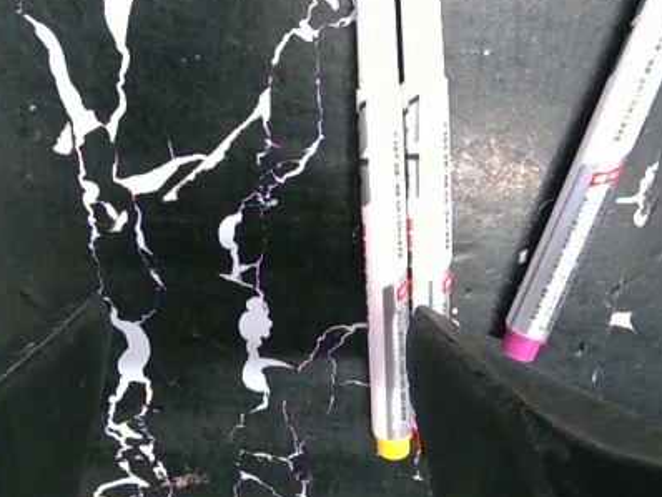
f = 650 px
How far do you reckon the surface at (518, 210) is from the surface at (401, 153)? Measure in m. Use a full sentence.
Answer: The straight-line distance between the surface at (518, 210) and the surface at (401, 153) is 0.036 metres.
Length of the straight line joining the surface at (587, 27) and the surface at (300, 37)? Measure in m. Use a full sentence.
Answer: The vector from the surface at (587, 27) to the surface at (300, 37) has a length of 0.064 metres.
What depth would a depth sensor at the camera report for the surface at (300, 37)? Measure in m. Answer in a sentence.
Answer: The camera's distance to the surface at (300, 37) comes out to 0.145 metres.
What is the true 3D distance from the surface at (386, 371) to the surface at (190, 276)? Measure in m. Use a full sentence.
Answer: The 3D distance between the surface at (386, 371) and the surface at (190, 276) comes to 0.055 metres.
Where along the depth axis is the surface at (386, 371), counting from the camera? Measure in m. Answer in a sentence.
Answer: The camera's distance to the surface at (386, 371) comes out to 0.169 metres.
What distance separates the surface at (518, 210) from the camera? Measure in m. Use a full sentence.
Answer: The surface at (518, 210) appears at a camera distance of 0.166 metres.
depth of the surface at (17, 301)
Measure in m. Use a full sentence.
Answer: The range from the camera to the surface at (17, 301) is 0.163 metres.
